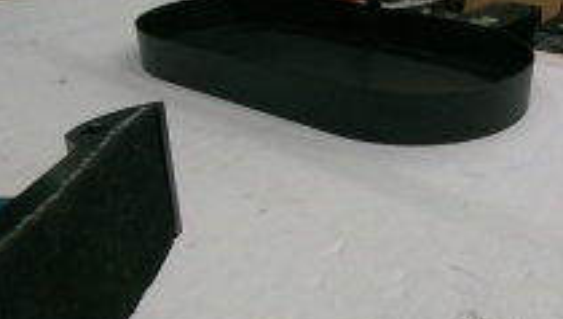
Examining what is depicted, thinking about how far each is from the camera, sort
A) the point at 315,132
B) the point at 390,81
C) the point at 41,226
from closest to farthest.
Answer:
the point at 41,226 → the point at 315,132 → the point at 390,81

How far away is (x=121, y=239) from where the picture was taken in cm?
8.3

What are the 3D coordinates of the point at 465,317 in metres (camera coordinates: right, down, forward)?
(0.059, 0.050, 0.183)

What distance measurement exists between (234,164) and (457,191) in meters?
0.11

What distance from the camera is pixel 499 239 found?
0.22m

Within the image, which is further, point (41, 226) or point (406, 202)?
point (406, 202)

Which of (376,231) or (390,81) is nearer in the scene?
(376,231)

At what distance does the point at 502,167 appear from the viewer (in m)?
0.27

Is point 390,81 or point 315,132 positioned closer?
point 315,132

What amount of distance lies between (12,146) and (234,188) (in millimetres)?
129

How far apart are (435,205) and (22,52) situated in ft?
1.19

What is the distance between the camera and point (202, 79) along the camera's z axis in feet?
1.23

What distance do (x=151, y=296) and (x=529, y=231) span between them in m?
0.14

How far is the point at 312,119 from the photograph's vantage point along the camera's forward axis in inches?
12.69

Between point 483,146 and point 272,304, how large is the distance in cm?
14.8

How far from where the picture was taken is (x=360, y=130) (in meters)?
0.30

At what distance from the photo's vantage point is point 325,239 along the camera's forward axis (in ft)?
0.76

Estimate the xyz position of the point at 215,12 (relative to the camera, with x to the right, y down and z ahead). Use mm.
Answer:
(-54, -126, 505)

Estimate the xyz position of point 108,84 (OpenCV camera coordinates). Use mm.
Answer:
(-110, -50, 403)

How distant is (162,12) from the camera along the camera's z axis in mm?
477

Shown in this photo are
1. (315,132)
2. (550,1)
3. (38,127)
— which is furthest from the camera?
(550,1)

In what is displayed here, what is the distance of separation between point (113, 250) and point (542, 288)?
0.521 feet

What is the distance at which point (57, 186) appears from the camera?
72 mm
